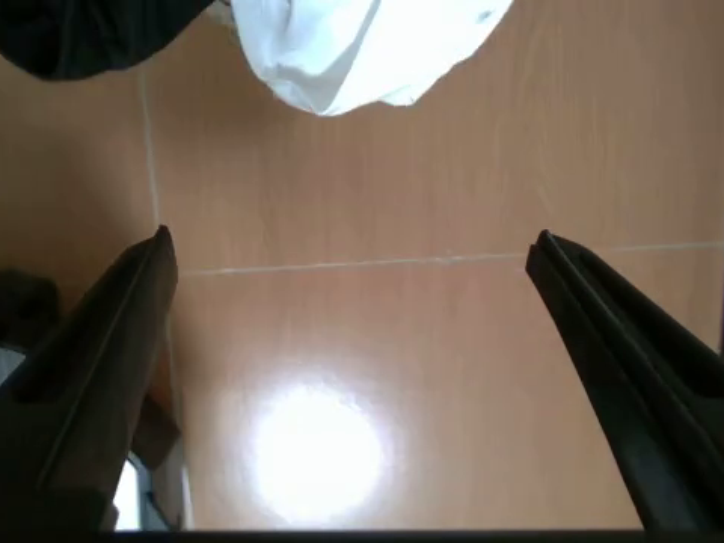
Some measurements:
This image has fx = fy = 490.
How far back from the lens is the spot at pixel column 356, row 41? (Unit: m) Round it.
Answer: 0.34 m.
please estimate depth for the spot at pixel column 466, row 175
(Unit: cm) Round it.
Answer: 69 cm.
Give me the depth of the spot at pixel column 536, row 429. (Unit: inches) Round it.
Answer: 30 in.
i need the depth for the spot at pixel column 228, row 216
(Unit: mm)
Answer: 656 mm.
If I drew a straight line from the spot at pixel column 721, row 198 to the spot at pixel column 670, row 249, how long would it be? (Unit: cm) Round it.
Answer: 10 cm.
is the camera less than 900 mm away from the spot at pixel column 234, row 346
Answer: Yes.
